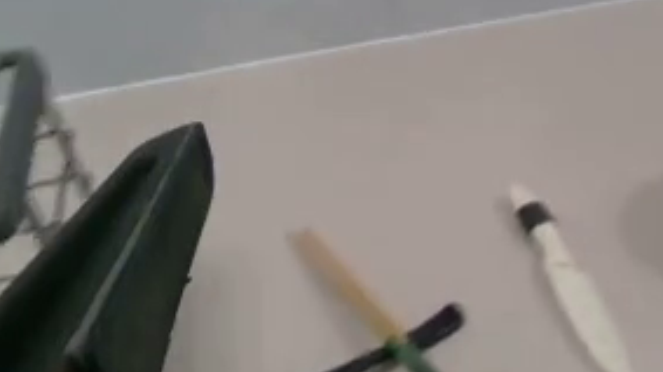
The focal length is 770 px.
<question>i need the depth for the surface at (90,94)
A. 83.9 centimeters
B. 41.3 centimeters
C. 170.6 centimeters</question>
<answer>A</answer>
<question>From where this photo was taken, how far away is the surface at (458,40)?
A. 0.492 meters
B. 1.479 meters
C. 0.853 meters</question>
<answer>C</answer>
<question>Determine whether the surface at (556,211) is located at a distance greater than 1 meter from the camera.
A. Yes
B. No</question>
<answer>B</answer>
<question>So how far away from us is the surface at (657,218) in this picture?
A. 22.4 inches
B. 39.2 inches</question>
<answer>A</answer>
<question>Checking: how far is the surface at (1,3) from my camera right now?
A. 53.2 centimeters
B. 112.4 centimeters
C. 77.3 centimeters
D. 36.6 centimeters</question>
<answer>C</answer>
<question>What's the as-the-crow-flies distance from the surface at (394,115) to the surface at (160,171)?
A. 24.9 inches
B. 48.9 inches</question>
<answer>A</answer>
